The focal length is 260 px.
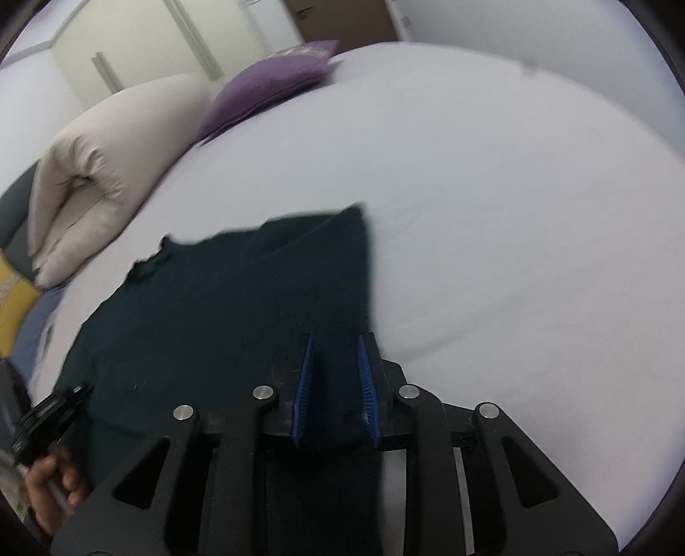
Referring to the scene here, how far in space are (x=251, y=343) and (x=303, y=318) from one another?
44mm

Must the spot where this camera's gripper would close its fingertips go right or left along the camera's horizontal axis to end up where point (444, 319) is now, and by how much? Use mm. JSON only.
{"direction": "right", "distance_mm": 64}

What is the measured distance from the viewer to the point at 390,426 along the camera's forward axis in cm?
7.1

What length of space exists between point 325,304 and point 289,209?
139 mm

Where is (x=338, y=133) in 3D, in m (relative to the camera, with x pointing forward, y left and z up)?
(0.332, -0.003, 0.212)

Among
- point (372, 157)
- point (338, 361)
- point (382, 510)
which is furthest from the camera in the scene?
point (372, 157)

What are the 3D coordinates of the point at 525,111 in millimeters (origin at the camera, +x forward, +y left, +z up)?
(220, -243, 221)

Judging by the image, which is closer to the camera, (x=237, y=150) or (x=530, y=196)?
(x=530, y=196)

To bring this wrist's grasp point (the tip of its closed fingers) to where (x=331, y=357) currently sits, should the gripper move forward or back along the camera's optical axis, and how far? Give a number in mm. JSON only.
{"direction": "forward", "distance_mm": 25}

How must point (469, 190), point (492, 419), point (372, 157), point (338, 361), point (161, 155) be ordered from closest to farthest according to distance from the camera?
point (492, 419)
point (338, 361)
point (469, 190)
point (372, 157)
point (161, 155)

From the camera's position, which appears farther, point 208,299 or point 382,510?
point 208,299

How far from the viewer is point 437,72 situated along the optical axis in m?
0.37

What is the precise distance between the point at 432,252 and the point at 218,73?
7.650ft

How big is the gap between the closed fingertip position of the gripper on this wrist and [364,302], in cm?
5.2

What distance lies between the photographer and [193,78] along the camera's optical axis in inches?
28.98

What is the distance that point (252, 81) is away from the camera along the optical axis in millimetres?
535

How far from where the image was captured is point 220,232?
296mm

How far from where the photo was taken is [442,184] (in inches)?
8.15

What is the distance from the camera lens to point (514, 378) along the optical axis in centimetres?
11.5

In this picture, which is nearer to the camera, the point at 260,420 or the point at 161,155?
the point at 260,420

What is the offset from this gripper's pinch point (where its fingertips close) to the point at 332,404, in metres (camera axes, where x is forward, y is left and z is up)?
(0.007, 0.003, -0.029)

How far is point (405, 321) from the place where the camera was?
0.16 meters

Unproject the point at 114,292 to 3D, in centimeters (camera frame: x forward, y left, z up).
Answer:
(34.6, 38.7, -1.5)

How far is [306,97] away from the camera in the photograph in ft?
1.70

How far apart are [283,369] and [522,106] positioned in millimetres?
403

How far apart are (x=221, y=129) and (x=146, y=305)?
0.64 m

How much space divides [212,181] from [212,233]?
0.17 meters
